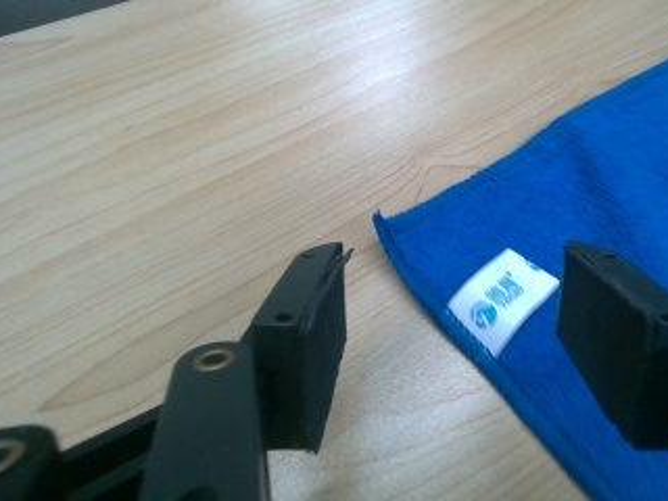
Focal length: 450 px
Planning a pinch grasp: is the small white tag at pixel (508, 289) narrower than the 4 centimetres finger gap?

Yes.

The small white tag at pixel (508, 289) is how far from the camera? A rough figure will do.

15 centimetres.

